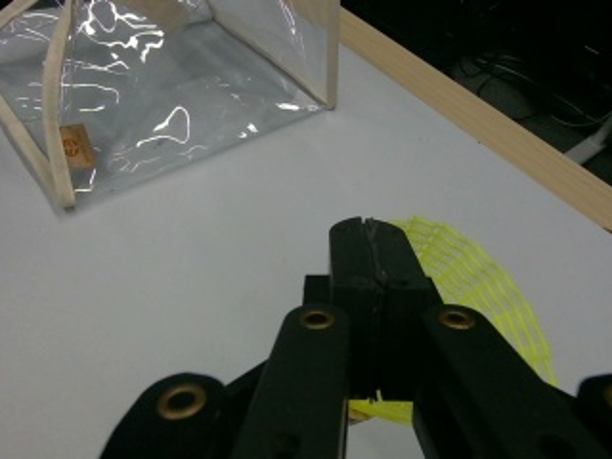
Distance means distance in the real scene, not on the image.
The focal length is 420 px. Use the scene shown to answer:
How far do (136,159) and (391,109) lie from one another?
23.9 cm

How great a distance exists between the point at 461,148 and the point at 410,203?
0.096 metres

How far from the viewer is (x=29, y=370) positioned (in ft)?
0.763

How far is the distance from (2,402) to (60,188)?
136mm

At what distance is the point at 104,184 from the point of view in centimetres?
31.6

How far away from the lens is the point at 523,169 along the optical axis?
40.3 centimetres

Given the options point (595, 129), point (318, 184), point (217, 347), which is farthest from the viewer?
point (595, 129)

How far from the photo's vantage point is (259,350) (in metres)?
0.249

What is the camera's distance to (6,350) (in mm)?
238

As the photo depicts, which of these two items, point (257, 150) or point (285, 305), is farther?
point (257, 150)

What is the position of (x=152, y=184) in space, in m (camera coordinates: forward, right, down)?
(0.322, -0.116, -0.034)

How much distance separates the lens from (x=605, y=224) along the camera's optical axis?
0.366 metres

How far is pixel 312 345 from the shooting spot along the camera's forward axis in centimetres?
6.8

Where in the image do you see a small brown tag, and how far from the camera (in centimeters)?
(77, 146), 30.4 centimeters

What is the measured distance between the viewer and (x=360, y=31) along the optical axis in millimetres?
543

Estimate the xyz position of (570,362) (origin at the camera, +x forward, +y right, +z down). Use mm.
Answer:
(258, 171, 86)

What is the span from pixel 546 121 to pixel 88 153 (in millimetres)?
1636

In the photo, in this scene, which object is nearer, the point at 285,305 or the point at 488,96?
the point at 285,305
